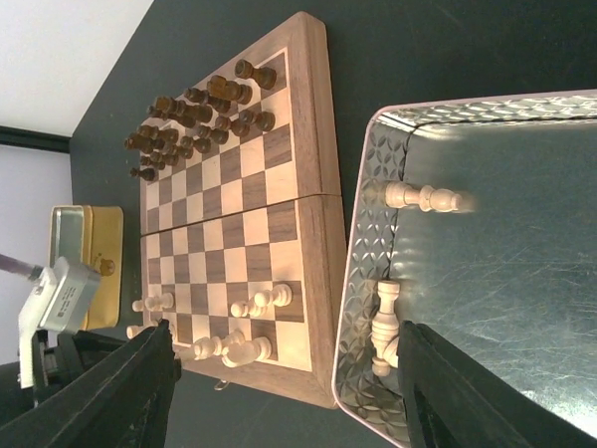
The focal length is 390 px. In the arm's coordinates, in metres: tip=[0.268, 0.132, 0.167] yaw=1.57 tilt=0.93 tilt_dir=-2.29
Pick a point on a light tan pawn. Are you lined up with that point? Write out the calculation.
Light tan pawn: at (280, 298)
Spot straight below the gripper: (498, 294)
Error right in the picture ≈ -0.135 m
Error up in the picture ≈ -0.010 m
Picture right, in the arm's axes = (cos(yaw), sin(yaw)) = (cos(1.57), sin(1.57)) = (0.001, 1.000)
Picture up, in the arm's axes = (-sin(yaw), cos(yaw)) = (-1.000, 0.001)
Move = error right × picture right + error up × picture up = -0.135 × (0.001, 1.000) + (-0.010) × (-1.000, 0.001) = (0.010, -0.135) m
New position = tip + move = (0.268, 0.132) + (0.010, -0.135) = (0.278, -0.003) m
Distance to move = √(0.010² + (-0.135)²) = 0.135 m
Lined up (within 0.02 m)? 0.135 ≥ 0.02, so no
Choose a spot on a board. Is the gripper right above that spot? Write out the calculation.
Board: at (242, 219)
Spot straight below the gripper: (498, 294)
Error right in the picture ≈ -0.189 m
Error up in the picture ≈ 0.050 m
Picture right, in the arm's axes = (cos(yaw), sin(yaw)) = (cos(1.57), sin(1.57)) = (0.001, 1.000)
Picture up, in the arm's axes = (-sin(yaw), cos(yaw)) = (-1.000, 0.001)
Move = error right × picture right + error up × picture up = -0.189 × (0.001, 1.000) + 0.050 × (-1.000, 0.001) = (-0.050, -0.189) m
New position = tip + move = (0.268, 0.132) + (-0.050, -0.189) = (0.218, -0.057) m
Distance to move = √((-0.050)² + (-0.189)²) = 0.196 m
Lined up (within 0.02 m)? 0.196 ≥ 0.02, so no
